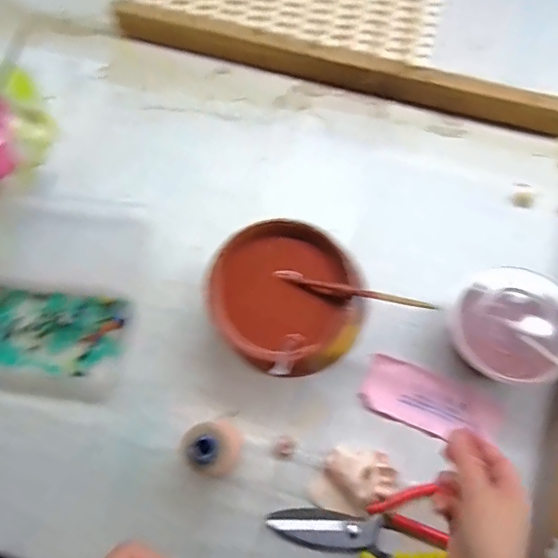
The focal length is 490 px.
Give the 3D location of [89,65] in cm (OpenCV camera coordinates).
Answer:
(-25.7, -28.9, 65.4)

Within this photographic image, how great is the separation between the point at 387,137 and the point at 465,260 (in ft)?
0.602

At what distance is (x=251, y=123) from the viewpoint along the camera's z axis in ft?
2.050

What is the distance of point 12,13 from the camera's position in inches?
26.74

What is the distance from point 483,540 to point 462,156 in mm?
434

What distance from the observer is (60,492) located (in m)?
0.489

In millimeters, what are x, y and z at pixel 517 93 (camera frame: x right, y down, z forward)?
(287, -223, 593)

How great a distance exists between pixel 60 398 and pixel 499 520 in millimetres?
432

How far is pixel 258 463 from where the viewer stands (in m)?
0.497

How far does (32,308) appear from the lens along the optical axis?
547 mm

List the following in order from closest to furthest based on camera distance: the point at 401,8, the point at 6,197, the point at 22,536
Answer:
the point at 22,536 → the point at 6,197 → the point at 401,8

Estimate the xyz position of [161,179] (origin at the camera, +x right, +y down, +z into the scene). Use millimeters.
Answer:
(-146, -124, 604)

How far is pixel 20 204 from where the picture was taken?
578 millimetres

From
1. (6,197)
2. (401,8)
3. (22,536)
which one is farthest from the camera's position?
(401,8)

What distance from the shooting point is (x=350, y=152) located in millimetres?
601

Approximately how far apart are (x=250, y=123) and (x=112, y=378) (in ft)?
1.167

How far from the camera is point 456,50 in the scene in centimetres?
65.7

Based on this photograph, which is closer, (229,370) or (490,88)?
(229,370)

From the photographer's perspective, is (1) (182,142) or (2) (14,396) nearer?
(2) (14,396)

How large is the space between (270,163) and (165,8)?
254mm

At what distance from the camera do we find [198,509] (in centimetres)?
48.2

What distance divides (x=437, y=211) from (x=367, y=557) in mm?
379

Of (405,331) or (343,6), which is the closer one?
(405,331)
